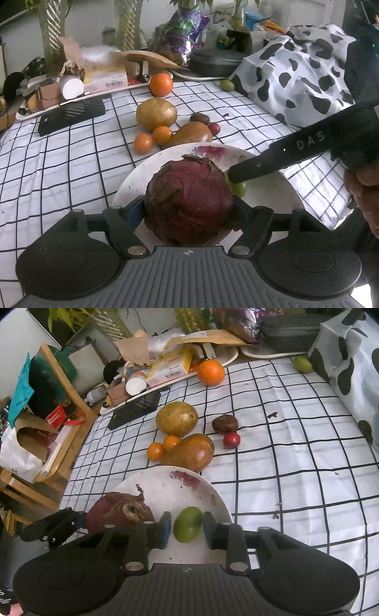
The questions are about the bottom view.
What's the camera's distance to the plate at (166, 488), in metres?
0.217 metres

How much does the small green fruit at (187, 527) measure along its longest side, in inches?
1.5 inches

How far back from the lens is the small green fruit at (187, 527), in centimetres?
16.4 centimetres

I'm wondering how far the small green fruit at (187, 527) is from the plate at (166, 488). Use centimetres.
6.8 centimetres

